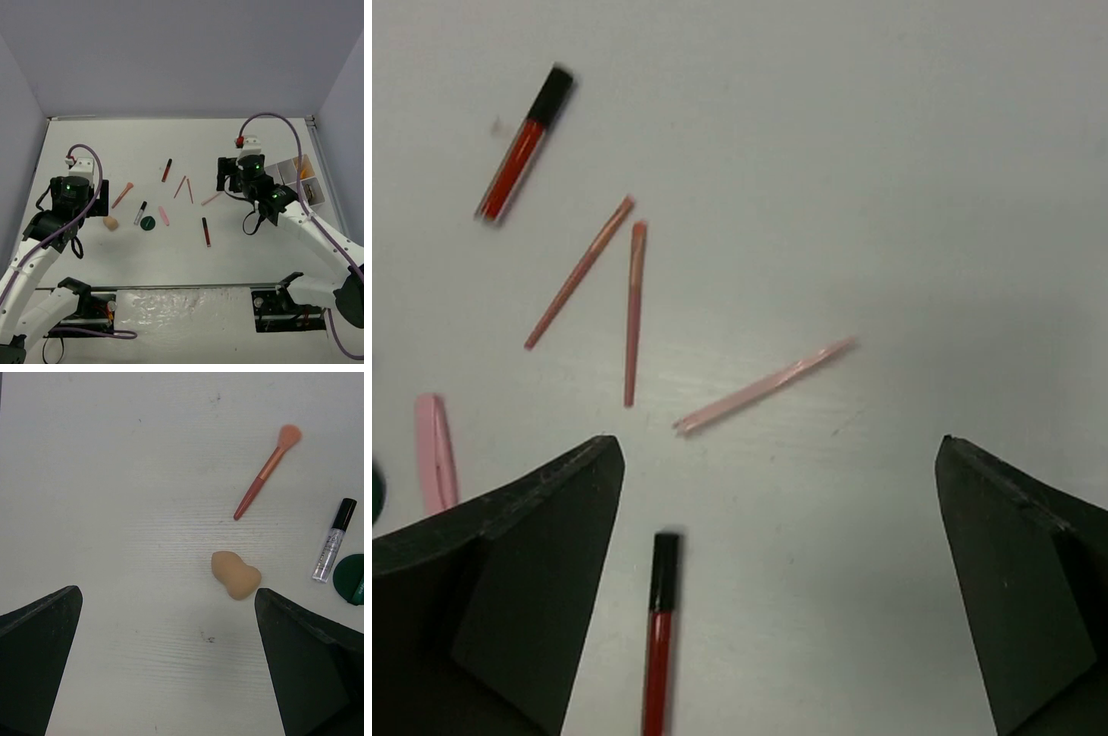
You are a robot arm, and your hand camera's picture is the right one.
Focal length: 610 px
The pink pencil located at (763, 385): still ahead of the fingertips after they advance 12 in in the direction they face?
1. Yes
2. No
2.
